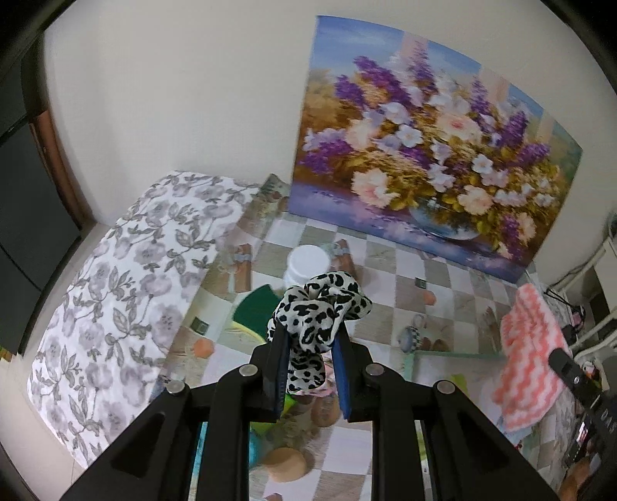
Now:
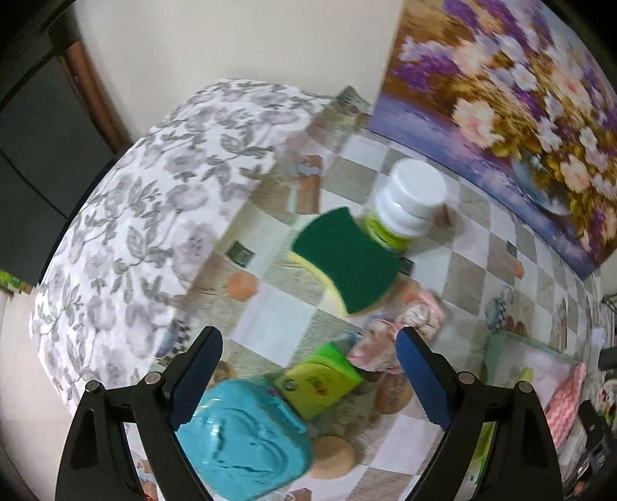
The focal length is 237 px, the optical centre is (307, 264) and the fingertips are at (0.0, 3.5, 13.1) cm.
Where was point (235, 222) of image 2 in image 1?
[193, 303]
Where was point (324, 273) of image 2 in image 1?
[258, 333]
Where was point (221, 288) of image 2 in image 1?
[189, 350]
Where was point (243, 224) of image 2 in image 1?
[198, 304]
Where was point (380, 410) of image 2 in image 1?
[317, 425]
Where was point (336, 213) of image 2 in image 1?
[261, 290]
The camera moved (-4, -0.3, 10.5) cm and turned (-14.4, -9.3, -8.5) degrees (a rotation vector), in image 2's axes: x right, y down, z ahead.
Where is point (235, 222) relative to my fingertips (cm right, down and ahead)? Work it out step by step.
In image 1: (193, 303)
Lens distortion: small
Corrected for the turn = (193, 303) rotated by (14.4, 9.3, 8.5) degrees = (238, 229)
Disparity in y = 229 - 222 = 7 px, too small to triangulate
Depth ~ 23.9 cm
Right of the camera ~ -7.5 cm
Down from the camera ~ -4.5 cm
From the fingertips = (right, down, depth) - fingertips = (-7.5, -4.5, 23.9) - (0.0, 3.5, 13.1) = (-7.5, -8.0, 10.8) cm
Between the fingers? no
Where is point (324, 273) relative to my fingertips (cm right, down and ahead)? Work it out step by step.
In image 1: (258, 333)
Lens distortion: too large to triangulate
Depth ~ 21.8 cm
Right of the camera = (x - centre x) * depth / focal length = (324 - 307) * 21.8 / 237 = 1.6 cm
Down from the camera = (y - centre y) * depth / focal length = (273 - 264) * 21.8 / 237 = 0.8 cm
From the fingertips = (right, down, depth) - fingertips = (1.6, 0.8, 21.8) - (0.0, 3.5, 13.1) = (1.6, -2.7, 8.7) cm
Between the fingers? no
